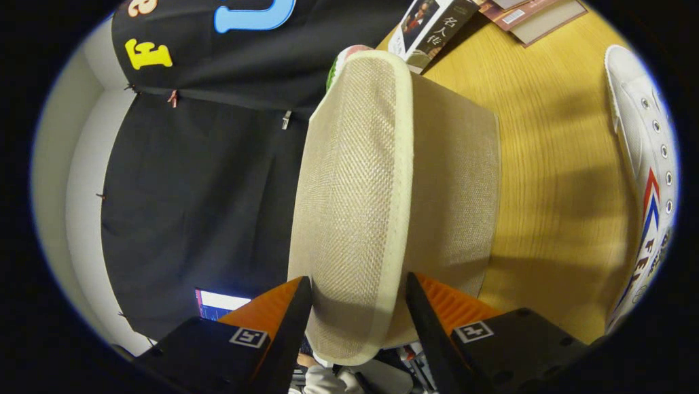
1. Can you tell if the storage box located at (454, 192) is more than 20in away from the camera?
no
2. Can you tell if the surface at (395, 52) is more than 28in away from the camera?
no
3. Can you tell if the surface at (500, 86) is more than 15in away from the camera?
no
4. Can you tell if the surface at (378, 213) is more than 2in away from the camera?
yes
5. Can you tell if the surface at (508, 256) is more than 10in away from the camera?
no
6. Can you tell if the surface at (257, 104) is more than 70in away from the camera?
no
